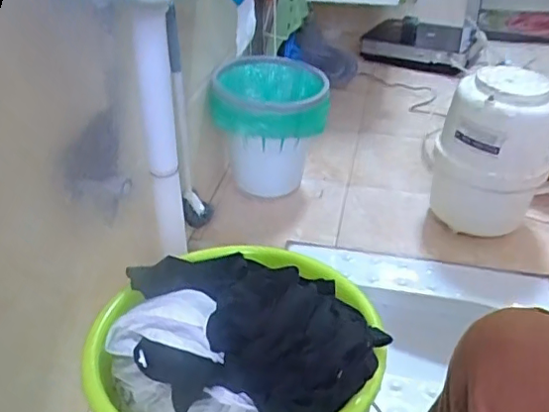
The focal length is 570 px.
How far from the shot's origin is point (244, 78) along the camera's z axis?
1.354 meters

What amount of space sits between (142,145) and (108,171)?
8.5 centimetres

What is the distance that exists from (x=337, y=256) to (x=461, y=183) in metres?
0.298

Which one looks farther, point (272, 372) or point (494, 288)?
point (494, 288)

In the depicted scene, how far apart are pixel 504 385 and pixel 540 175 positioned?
842mm

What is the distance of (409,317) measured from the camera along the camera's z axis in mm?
1124

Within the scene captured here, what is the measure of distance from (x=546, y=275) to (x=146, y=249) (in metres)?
0.801

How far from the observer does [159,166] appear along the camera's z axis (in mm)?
925

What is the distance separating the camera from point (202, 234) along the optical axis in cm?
120.3

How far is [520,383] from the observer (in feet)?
1.305

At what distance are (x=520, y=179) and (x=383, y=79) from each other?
2.621 ft

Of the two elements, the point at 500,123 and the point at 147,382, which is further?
the point at 500,123

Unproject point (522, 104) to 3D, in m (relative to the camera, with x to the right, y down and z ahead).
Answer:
(0.459, -0.188, 1.048)

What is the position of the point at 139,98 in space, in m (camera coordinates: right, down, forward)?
(-0.202, -0.161, 0.848)

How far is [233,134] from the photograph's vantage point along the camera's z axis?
126.8 cm

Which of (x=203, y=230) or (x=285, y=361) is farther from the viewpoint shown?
(x=203, y=230)

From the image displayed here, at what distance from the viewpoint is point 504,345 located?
0.408 meters

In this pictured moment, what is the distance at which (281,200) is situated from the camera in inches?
52.65

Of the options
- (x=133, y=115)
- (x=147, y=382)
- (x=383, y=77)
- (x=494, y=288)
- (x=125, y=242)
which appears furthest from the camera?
(x=383, y=77)

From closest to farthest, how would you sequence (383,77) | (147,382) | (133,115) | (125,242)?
1. (147,382)
2. (133,115)
3. (125,242)
4. (383,77)

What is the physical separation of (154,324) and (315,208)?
70.3 cm

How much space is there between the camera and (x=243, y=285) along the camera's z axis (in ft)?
1.843

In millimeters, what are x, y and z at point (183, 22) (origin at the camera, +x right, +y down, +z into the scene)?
(-166, -336, 1035)
